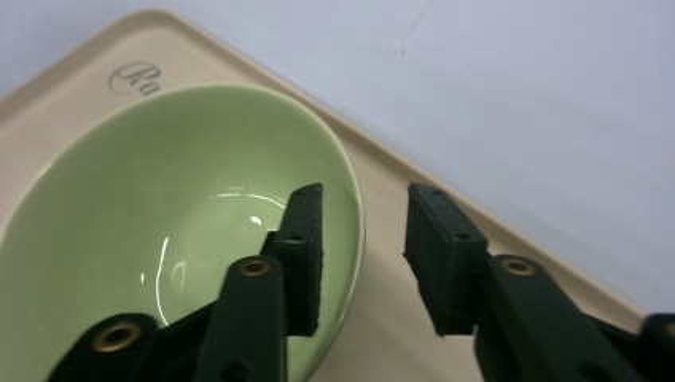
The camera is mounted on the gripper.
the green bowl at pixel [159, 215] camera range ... 0.148 m.
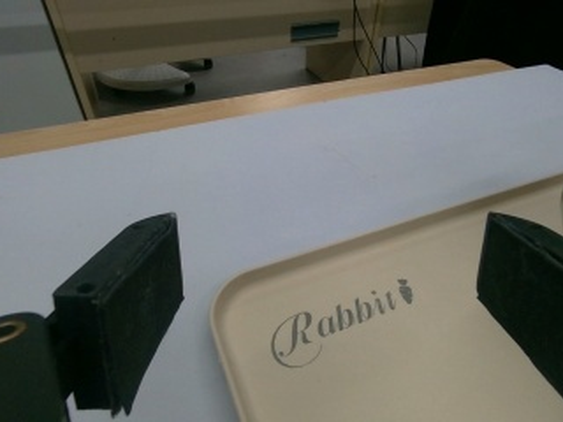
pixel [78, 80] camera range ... 1.256 m.
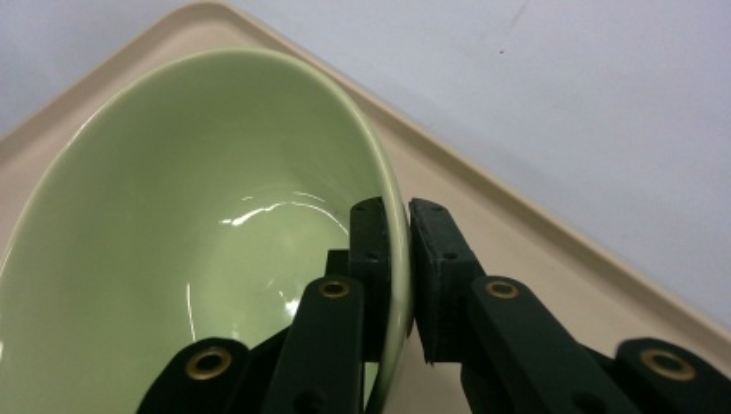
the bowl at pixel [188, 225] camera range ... 0.168 m.
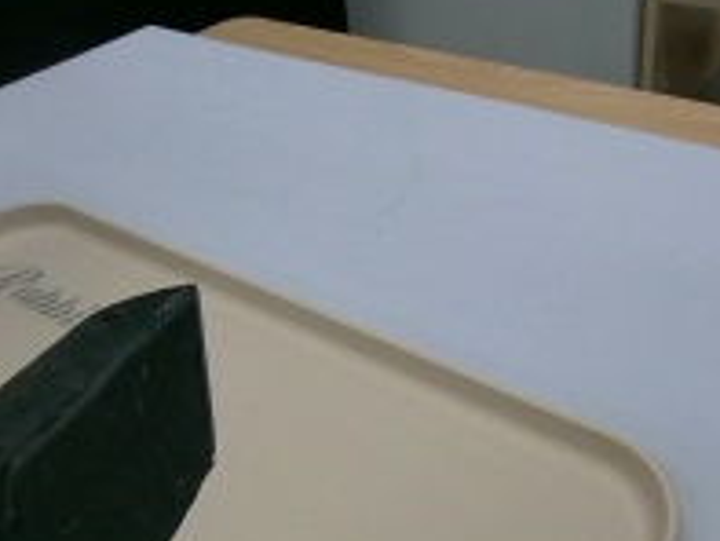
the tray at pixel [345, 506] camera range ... 0.266 m.
